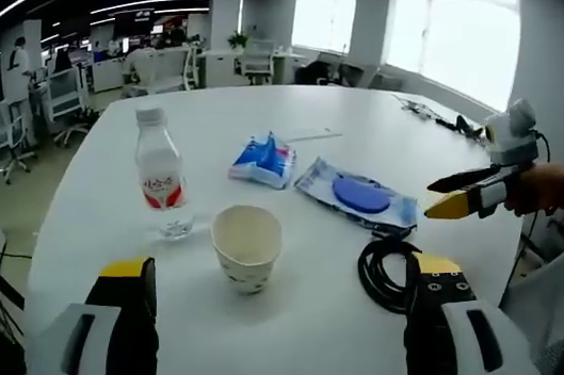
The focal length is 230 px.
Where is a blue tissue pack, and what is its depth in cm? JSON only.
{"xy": [267, 161], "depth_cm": 41.0}
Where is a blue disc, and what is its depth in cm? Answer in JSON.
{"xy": [356, 194], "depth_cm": 36.9}
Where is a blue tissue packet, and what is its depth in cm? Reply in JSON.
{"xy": [397, 219], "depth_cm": 31.5}
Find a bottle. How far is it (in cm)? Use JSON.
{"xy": [158, 157], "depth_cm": 20.7}
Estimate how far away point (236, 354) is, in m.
0.16
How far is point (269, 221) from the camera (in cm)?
21.7
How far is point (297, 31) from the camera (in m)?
3.99
